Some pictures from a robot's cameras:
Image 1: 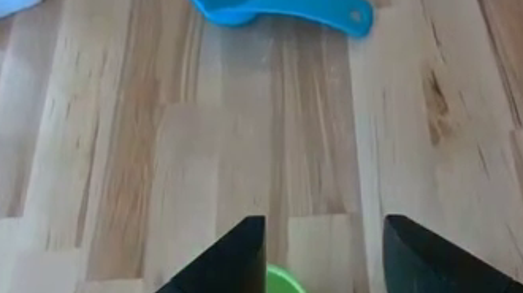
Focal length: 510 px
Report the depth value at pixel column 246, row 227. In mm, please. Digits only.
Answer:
98
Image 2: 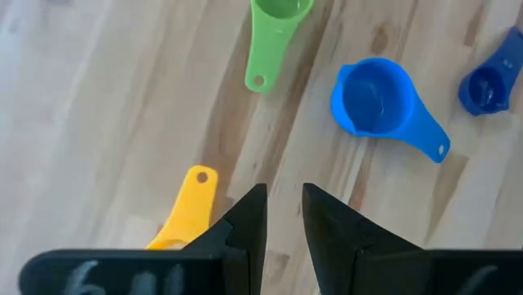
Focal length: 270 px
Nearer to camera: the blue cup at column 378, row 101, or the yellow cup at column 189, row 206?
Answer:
yellow cup
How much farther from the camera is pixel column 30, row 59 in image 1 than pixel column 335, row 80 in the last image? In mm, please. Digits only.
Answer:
108
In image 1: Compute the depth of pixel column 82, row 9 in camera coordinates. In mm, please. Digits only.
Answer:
416
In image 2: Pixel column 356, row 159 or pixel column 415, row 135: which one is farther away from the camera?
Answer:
pixel column 356, row 159
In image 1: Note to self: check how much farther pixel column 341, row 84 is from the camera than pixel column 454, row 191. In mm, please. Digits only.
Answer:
46
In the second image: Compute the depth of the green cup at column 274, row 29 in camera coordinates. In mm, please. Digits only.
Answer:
260
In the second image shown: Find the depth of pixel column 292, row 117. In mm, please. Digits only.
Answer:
293
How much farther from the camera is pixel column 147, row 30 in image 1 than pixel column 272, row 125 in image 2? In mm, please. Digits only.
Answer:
101
